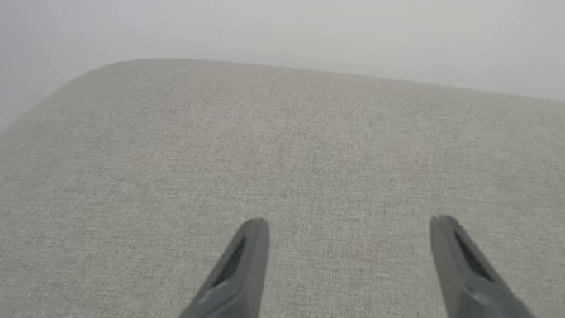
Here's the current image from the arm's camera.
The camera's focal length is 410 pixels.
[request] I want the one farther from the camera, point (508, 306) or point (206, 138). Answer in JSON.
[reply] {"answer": "point (206, 138)"}
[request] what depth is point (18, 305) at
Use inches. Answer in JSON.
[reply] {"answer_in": 8.9}
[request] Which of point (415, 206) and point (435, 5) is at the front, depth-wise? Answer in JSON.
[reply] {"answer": "point (415, 206)"}
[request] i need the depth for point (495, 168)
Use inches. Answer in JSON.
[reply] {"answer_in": 11.5}
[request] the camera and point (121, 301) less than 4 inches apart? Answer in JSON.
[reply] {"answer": false}
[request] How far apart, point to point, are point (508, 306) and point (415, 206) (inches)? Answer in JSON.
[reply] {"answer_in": 7.9}
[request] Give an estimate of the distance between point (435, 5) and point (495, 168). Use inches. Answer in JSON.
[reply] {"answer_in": 13.9}
